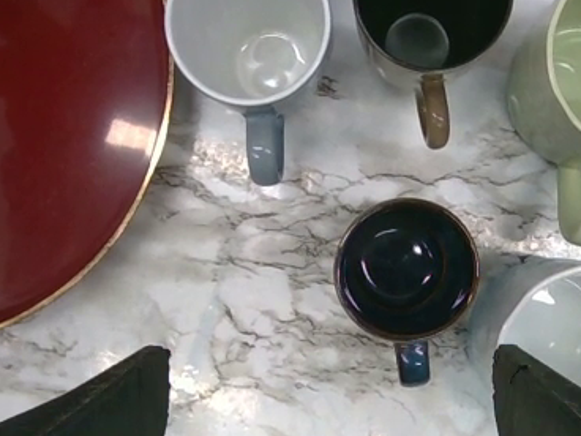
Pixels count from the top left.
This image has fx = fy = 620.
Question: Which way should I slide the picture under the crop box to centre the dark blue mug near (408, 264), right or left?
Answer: Left

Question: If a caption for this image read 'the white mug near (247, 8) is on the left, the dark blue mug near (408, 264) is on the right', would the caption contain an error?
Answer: No

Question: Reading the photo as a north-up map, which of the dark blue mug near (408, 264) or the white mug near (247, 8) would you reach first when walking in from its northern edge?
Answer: The white mug

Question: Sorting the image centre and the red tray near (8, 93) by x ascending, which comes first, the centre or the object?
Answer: The object

